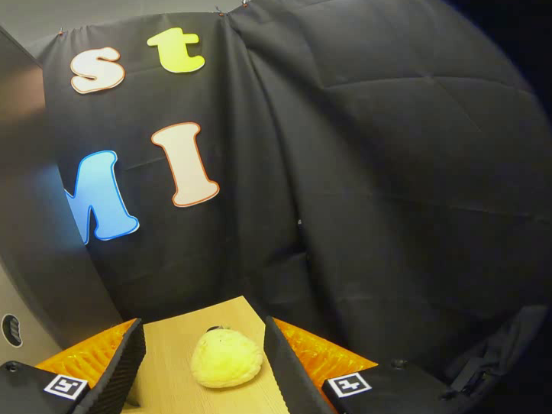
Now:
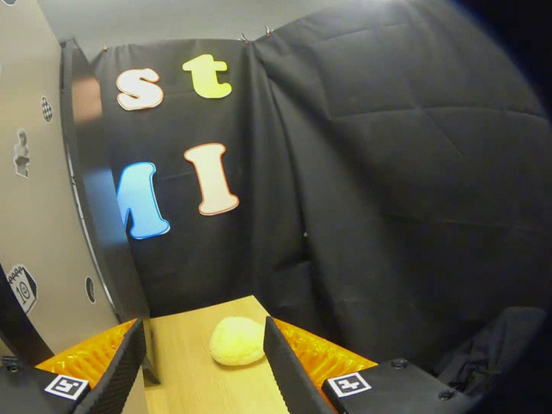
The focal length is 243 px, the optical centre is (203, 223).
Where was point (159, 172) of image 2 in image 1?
[123, 161]
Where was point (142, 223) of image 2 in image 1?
[106, 222]
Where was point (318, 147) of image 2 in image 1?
[309, 120]
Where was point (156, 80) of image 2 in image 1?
[116, 58]
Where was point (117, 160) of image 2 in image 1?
[71, 151]
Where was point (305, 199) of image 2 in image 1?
[297, 183]
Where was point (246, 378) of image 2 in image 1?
[234, 401]
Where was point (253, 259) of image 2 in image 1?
[241, 253]
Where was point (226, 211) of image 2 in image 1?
[205, 201]
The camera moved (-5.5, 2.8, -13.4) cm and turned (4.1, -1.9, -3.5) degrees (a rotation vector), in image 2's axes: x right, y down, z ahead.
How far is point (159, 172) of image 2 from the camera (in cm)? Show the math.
In image 1: (123, 161)
Lens distortion: too large to triangulate
Depth ≈ 88.6 cm
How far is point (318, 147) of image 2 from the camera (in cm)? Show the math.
In image 1: (309, 120)
Lens distortion: too large to triangulate
Depth ≈ 77.4 cm
